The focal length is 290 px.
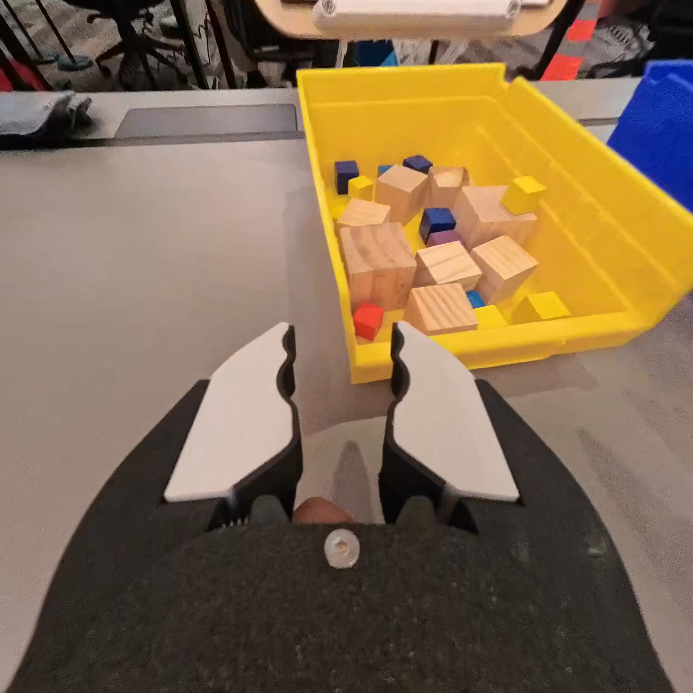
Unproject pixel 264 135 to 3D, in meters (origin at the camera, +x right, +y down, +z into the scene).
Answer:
(-0.118, -0.303, 0.417)

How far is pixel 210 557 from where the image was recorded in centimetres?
4.8

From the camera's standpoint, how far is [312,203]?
1.105 feet

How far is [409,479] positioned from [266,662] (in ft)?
0.137

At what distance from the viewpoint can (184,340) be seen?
23.8 cm

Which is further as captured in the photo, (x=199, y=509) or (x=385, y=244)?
(x=385, y=244)

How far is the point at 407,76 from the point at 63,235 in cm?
38.4

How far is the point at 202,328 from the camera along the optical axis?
0.244m

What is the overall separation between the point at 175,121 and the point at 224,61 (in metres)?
2.165

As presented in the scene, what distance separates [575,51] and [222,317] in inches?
82.65

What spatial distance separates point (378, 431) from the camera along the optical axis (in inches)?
7.98

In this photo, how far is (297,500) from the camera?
0.180 metres

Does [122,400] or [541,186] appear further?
[541,186]

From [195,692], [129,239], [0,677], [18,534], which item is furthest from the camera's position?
[129,239]

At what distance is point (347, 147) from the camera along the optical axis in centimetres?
33.0

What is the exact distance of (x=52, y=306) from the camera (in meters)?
0.252

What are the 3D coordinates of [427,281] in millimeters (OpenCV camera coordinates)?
(65, -52, 233)

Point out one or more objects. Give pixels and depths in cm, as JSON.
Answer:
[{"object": "grey counter", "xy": [150, 281], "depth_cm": 26.9}, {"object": "cubes", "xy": [442, 243], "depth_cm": 24.2}]
